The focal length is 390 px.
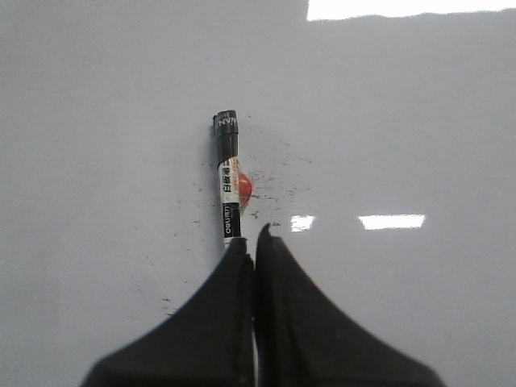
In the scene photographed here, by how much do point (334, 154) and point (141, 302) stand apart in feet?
0.687

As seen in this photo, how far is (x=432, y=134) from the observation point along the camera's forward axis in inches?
14.11

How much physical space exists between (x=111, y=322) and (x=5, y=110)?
215mm

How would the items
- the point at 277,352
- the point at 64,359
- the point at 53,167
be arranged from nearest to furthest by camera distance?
the point at 277,352 → the point at 64,359 → the point at 53,167

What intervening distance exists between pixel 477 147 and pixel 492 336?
0.525ft

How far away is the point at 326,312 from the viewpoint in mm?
79

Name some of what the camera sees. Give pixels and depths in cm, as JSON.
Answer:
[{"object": "whiteboard", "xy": [95, 121], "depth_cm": 36.2}, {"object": "white label", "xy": [229, 173], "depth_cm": 32.6}]

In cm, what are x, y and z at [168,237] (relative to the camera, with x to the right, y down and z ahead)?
(-7.8, 5.3, 34.2)

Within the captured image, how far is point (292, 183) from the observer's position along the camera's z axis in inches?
13.80

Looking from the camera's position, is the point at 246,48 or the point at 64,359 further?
the point at 246,48

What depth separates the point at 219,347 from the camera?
63mm

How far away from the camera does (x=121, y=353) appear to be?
6.1 cm

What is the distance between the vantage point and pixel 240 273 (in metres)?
0.099

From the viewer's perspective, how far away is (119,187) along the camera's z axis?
1.152 feet

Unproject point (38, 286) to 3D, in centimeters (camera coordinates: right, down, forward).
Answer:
(-18.6, 9.4, 33.7)

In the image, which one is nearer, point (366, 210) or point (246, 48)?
point (366, 210)

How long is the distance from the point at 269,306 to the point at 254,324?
0.071ft

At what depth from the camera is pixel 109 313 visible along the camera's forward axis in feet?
1.087
